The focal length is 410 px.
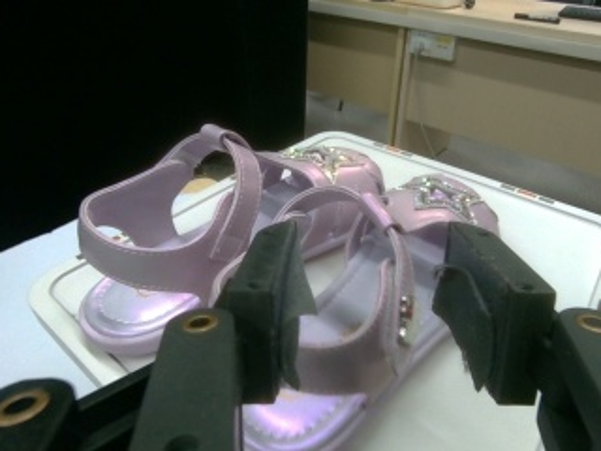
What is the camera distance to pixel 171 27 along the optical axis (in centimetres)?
103.7

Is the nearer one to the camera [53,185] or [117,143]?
[53,185]

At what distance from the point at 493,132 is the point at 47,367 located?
1482mm

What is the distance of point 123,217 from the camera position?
198 millimetres

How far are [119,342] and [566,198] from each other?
2052 millimetres

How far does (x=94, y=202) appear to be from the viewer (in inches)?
6.96

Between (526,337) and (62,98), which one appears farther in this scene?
(62,98)

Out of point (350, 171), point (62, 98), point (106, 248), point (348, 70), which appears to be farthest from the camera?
point (348, 70)

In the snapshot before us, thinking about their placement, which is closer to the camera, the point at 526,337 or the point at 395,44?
the point at 526,337

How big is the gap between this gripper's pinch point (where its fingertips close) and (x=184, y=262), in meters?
0.078

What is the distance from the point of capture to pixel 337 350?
0.103 metres

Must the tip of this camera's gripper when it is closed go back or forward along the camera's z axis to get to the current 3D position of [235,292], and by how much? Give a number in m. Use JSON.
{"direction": "back", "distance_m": 0.037}

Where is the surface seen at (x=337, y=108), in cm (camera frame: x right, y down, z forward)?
(22.7, -71.2, 246.7)

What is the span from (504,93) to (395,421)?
4.788ft

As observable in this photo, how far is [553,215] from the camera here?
25.7cm

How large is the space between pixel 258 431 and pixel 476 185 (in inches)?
8.97

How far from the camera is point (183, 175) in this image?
0.675 feet

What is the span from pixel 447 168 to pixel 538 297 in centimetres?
25.3

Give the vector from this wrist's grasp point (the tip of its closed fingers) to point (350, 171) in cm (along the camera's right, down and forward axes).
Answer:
(1.0, -3.7, 11.8)

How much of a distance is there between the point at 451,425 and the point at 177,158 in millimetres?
165

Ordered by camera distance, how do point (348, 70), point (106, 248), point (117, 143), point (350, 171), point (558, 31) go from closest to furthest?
point (106, 248) < point (350, 171) < point (117, 143) < point (558, 31) < point (348, 70)

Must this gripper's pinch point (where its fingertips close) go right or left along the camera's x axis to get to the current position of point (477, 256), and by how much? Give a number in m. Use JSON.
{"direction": "right", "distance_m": 0.019}

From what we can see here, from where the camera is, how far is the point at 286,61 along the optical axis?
4.427 ft

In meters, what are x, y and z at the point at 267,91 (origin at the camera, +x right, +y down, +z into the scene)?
(-0.104, -0.436, 1.338)

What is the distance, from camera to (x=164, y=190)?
0.678ft

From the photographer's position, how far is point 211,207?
0.273 m

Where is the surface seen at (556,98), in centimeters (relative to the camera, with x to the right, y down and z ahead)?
(82.2, -40.7, 123.9)
